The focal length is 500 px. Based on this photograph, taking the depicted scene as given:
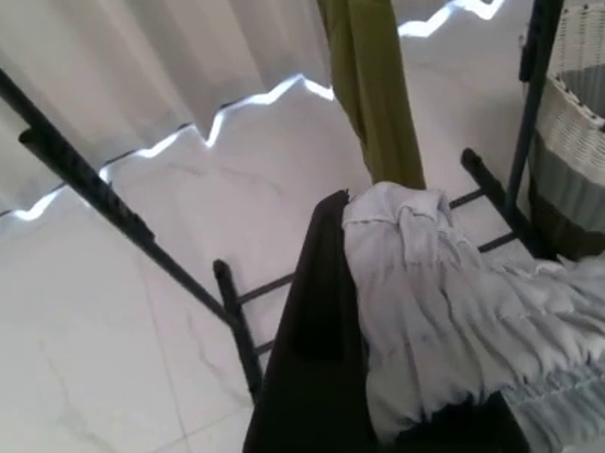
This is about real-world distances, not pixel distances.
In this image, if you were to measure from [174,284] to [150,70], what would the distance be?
579mm

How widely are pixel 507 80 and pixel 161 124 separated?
102.7 cm

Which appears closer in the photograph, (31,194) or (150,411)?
(150,411)

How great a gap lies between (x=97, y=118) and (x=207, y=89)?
32.0cm

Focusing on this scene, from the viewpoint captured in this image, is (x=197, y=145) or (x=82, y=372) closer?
(x=82, y=372)

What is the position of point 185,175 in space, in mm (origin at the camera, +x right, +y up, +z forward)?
(-348, 150, 1464)

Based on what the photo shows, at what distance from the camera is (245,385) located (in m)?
1.12

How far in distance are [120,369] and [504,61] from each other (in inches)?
53.65

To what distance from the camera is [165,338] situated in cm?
122.3

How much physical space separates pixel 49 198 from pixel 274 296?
80.5 cm

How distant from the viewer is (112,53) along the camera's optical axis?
4.062ft

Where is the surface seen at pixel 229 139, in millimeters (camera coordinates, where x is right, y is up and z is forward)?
(-223, 265, 1500)

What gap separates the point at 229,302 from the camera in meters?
1.20

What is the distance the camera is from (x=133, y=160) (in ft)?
5.00

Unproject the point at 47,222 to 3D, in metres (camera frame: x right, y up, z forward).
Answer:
(-0.768, 0.011, 1.483)

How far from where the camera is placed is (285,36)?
1424 millimetres

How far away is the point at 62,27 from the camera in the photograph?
1.13 meters

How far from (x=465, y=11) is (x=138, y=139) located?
3.657 feet

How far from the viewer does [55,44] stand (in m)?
1.16

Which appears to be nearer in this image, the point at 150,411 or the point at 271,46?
the point at 150,411

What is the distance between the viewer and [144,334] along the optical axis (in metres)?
1.24
